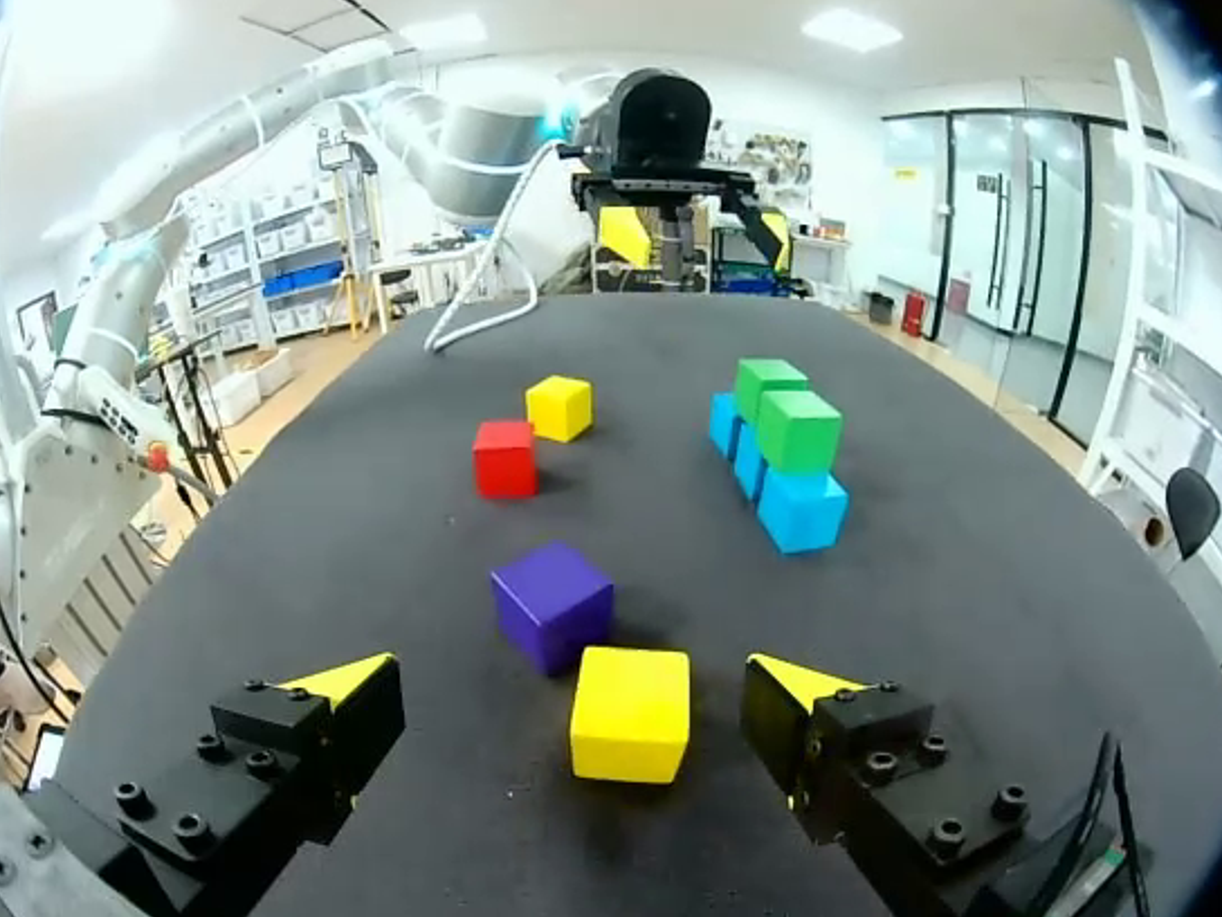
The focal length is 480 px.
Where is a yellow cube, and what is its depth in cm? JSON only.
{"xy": [632, 693], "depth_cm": 11.6}
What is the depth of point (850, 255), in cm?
389.0
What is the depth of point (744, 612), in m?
0.18
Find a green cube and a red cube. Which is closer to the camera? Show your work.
Green cube: at (796, 423), depth ≈ 18.9 cm
Red cube: at (502, 446), depth ≈ 23.1 cm
Depths: 18.9 < 23.1
Closer: green cube
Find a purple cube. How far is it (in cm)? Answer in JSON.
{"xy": [553, 596], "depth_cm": 14.7}
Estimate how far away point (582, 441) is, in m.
0.29
